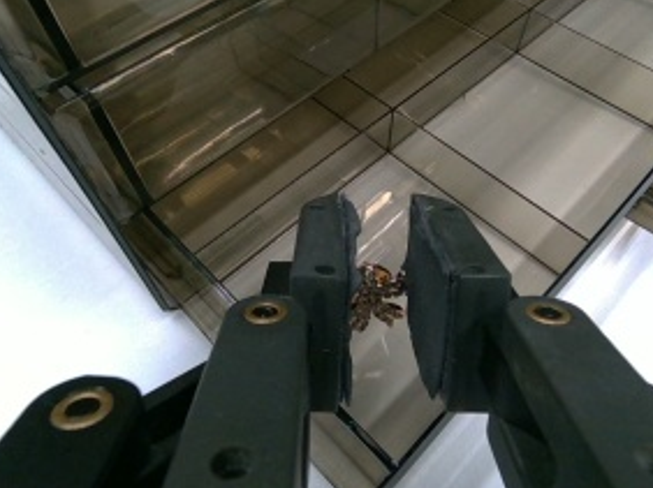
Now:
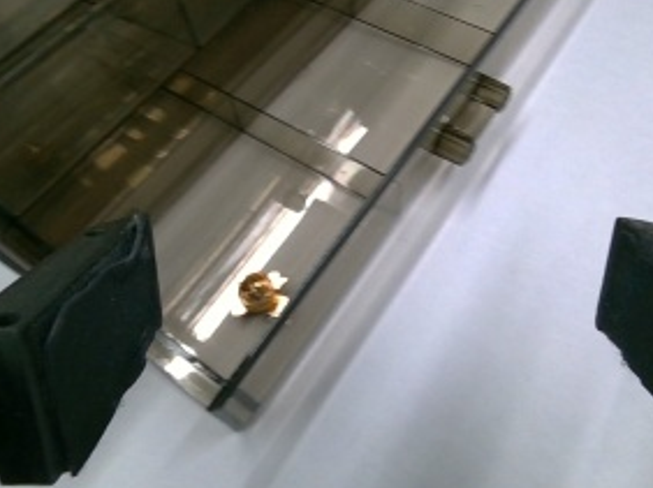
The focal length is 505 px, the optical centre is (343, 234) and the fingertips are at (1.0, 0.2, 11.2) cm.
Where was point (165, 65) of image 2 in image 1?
[342, 61]
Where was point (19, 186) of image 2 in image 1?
[166, 165]
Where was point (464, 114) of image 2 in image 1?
out of view
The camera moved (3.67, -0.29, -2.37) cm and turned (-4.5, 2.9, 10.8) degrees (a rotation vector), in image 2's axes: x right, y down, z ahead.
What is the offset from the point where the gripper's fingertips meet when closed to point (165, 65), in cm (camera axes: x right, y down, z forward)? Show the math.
Same point in image 1: (342, 61)
Lens distortion: small
With the camera's turn undone = (342, 61) rotated by (4.5, -2.9, -10.8) degrees = (279, 21)
Parallax in x = 279 - 165 = 114 px
Pixels from centre = 279 - 343 = -64 px
Depth = (focal length × move right - pixels from centre × move ahead) / parallax = (505 × 3.67 - (-64) × (-2.37)) / 114 = (1853.35 - 151.68) / 114 = 1701.67 / 114 = 14.9 cm
Right of the camera = (x - centre x) × depth / focal length = (165 - 343) × 14.9 / 505 = -5.3 cm
Down from the camera = (y - centre y) × depth / focal length = (65 - 234) × 14.9 / 505 = -5.0 cm
From the fingertips = (right, down, depth) - fingertips = (-5.3, -5.0, 14.9) - (1.0, 0.2, 11.2) = (-6.3, -5.2, 3.7) cm
Is that point where the fingertips would close? no
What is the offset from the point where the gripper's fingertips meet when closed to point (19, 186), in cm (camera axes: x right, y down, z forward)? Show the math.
Same point in image 1: (166, 165)
Lens distortion: small
With the camera's turn undone = (166, 165) rotated by (4.5, -2.9, -10.8) degrees = (121, 161)
Parallax in x = 121 - 19 = 102 px
Pixels from centre = 121 - 343 = -222 px
Depth = (focal length × move right - pixels from centre × move ahead) / parallax = (505 × 3.67 - (-222) × (-2.37)) / 102 = (1853.35 - 526.14) / 102 = 1327.21 / 102 = 13.0 cm
Right of the camera = (x - centre x) × depth / focal length = (19 - 343) × 13.0 / 505 = -8.3 cm
Down from the camera = (y - centre y) × depth / focal length = (186 - 234) × 13.0 / 505 = -1.2 cm
From the fingertips = (right, down, depth) - fingertips = (-8.3, -1.2, 13.0) - (1.0, 0.2, 11.2) = (-9.3, -1.4, 1.8) cm
Is that point where the fingertips would close? no
